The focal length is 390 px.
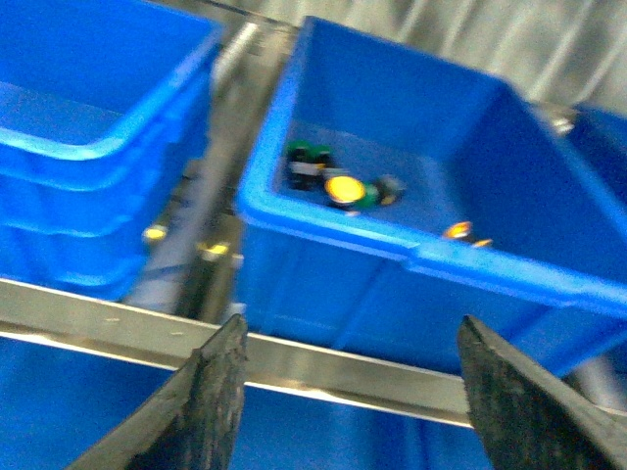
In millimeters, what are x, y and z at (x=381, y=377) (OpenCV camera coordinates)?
(64, 129, 365)

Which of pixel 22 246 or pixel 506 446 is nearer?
pixel 506 446

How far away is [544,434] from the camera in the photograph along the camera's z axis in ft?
0.218

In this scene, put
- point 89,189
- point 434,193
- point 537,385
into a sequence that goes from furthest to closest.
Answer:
point 434,193 > point 89,189 > point 537,385

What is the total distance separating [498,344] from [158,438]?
0.070 metres

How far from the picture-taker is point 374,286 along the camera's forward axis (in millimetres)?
298

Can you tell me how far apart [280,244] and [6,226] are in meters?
0.207

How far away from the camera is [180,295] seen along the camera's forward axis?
370 mm

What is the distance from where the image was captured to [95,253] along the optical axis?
30.9 cm

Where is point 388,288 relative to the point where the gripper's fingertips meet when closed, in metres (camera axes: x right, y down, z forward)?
(0.048, 0.016, 0.197)

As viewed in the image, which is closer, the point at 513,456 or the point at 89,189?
the point at 513,456

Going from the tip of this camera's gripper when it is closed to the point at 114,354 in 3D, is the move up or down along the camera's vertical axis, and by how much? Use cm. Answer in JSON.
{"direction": "down", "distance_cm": 8.0}

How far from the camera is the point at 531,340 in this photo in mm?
325

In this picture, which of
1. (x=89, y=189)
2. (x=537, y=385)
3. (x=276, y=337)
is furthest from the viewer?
(x=276, y=337)

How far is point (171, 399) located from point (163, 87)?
13.39 inches

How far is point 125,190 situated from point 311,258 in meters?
0.159

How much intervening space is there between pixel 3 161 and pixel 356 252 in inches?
9.18

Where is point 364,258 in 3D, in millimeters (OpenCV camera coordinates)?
(36, 13, 276)

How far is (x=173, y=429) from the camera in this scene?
2.54 inches

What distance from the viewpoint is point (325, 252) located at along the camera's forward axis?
277mm

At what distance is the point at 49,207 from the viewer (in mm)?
274

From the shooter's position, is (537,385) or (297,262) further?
(297,262)

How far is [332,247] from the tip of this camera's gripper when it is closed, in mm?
171

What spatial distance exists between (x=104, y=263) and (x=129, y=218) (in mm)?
42

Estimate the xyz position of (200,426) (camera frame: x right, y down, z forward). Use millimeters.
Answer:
(-20, 34, 70)

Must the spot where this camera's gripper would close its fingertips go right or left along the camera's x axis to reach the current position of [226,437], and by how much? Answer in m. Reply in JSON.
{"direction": "left", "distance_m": 0.026}

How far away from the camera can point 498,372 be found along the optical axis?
0.079m
